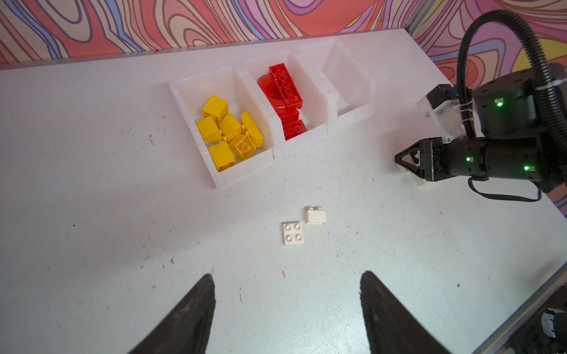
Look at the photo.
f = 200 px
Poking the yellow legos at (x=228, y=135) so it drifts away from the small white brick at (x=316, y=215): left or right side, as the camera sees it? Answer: right
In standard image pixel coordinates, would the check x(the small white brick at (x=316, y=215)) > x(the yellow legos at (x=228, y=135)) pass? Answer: yes
